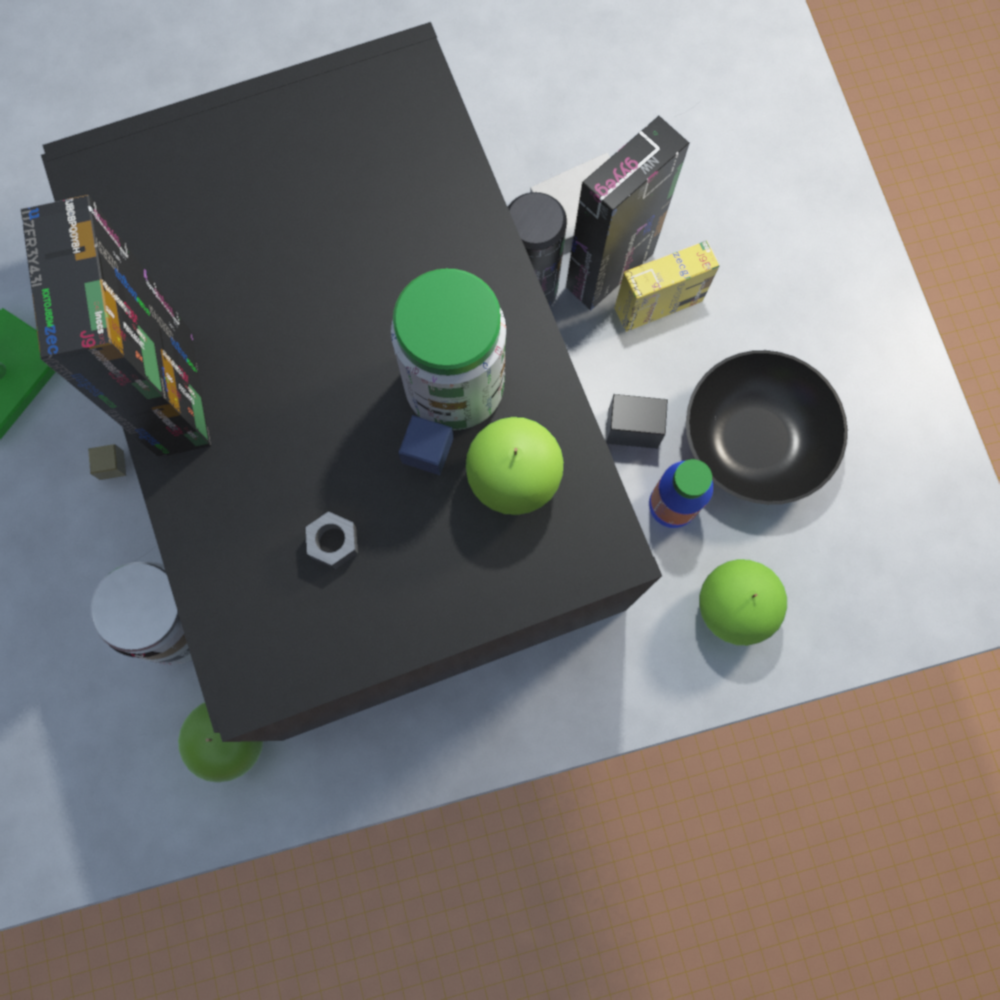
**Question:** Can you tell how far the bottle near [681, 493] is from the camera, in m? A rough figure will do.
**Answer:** approximately 0.81 m

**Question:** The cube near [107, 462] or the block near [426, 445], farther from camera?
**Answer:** the cube

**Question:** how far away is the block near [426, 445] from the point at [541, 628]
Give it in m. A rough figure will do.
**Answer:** approximately 0.16 m

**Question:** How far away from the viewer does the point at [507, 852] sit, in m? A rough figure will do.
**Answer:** approximately 1.54 m

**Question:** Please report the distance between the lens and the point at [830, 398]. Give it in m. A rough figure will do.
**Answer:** approximately 0.88 m

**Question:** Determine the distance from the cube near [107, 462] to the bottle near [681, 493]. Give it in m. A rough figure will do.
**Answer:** approximately 0.50 m

